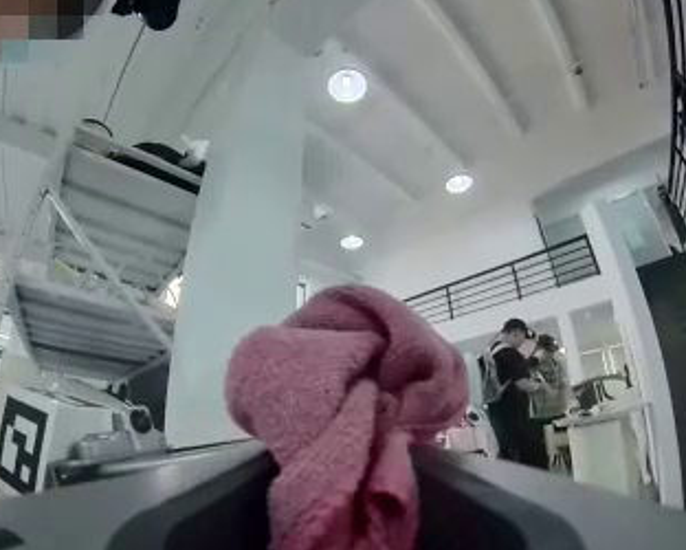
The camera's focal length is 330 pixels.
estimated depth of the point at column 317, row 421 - 8.0 cm
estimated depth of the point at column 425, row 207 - 781.1 cm
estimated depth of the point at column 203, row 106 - 180.4 cm
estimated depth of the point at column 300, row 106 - 119.4 cm
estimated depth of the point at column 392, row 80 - 524.3 cm
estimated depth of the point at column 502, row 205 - 658.5 cm
